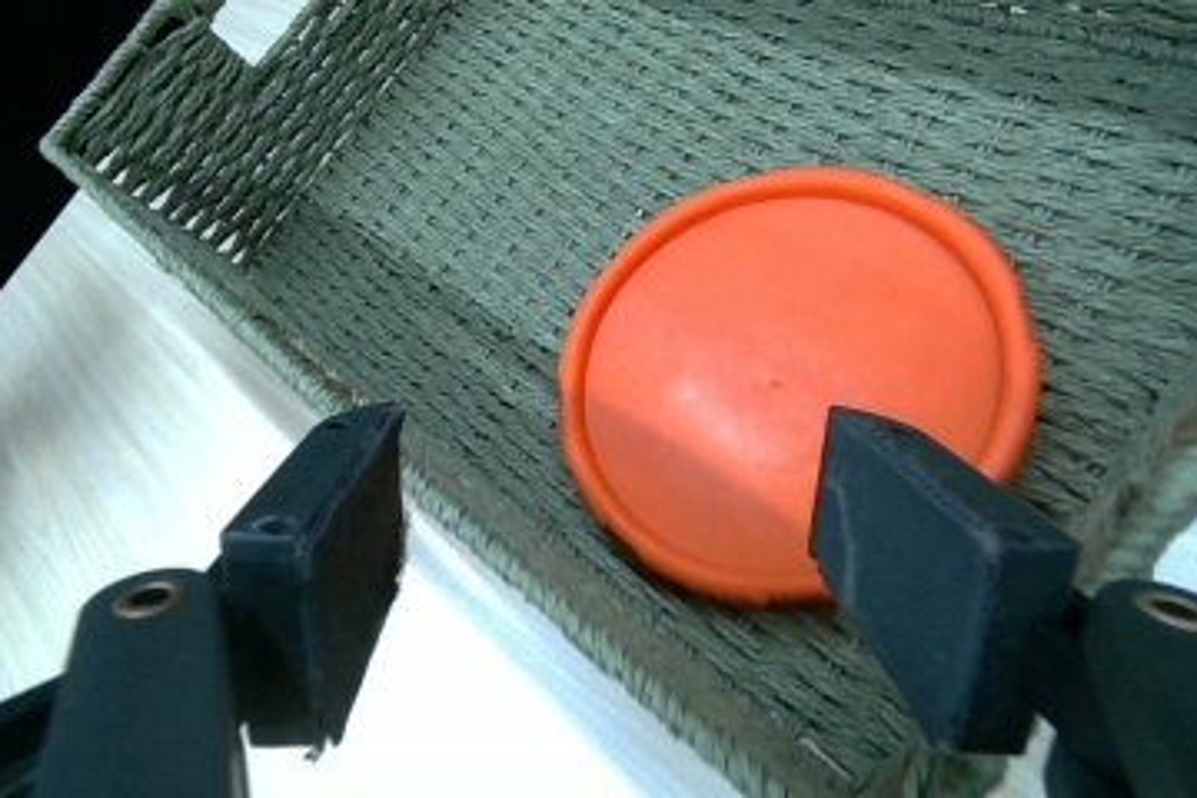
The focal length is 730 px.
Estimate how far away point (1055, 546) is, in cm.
6.6
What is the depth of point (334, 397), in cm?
18.4
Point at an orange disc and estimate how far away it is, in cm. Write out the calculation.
Position in the image: (789, 367)
Endpoints: (591, 508), (989, 243)
Size in pixels = √((989 − 591)² + (508 − 243)²) = 478 px
Real size ≈ 15.0 cm
Distance = focal length × real size / size in pixels = 730 × 15.0 / 478 = 22.9 cm
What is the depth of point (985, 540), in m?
0.07
